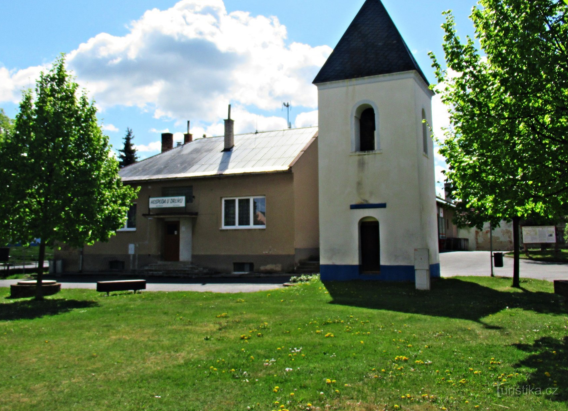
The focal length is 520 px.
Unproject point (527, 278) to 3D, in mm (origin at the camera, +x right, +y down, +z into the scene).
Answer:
(9231, 2770, 20291)

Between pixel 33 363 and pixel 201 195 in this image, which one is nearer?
pixel 33 363

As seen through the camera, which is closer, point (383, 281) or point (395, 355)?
point (395, 355)

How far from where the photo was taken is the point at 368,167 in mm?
20581

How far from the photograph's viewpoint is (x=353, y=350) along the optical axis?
885cm

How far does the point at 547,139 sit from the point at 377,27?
13.2m

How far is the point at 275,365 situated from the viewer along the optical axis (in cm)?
792

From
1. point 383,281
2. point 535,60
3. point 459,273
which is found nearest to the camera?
point 535,60

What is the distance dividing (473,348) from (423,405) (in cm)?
320

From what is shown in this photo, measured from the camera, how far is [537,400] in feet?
20.8

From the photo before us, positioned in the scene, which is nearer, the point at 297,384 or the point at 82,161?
the point at 297,384

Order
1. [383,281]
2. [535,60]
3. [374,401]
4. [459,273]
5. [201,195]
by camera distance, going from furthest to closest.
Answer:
[201,195], [459,273], [383,281], [535,60], [374,401]

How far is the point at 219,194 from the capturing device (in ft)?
94.4

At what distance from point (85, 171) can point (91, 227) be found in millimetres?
1872

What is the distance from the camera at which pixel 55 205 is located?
54.4 ft

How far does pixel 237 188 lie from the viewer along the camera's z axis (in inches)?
1114

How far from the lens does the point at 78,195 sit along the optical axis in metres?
17.0

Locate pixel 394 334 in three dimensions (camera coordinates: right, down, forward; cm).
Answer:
(212, 248, 1017)

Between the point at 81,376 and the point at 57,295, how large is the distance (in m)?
12.3

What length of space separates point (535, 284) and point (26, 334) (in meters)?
16.3

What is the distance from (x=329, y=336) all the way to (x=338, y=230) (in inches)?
431

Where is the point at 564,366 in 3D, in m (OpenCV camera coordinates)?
(4.08, 2.35, 7.87)

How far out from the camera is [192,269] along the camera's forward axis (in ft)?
92.5
